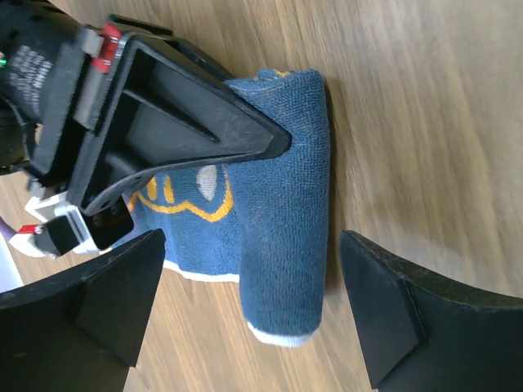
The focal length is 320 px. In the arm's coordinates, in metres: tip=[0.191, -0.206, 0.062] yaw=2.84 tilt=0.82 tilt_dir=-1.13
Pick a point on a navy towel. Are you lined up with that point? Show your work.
Navy towel: pixel (286, 205)
Spot straight below the gripper: (269, 225)
Gap right in the image ≈ 0.008 m
Gap up in the image ≈ 0.011 m
Image right, in the arm's axes = (cos(yaw), sin(yaw)) = (cos(2.84), sin(2.84)) = (-0.955, 0.297)
Image up, in the arm's axes = (-sin(yaw), cos(yaw)) = (-0.297, -0.955)
Move = gap right · image right + gap up · image up = 0.008 · (-0.955, 0.297) + 0.011 · (-0.297, -0.955) = (-0.011, -0.008) m
Target = tip + move = (0.191, -0.206) + (-0.011, -0.008) = (0.180, -0.214) m
Length of the move = √((-0.011)² + (-0.008)²) = 0.014 m
Lined up (within 0.02 m)? 0.014 < 0.02, so yes
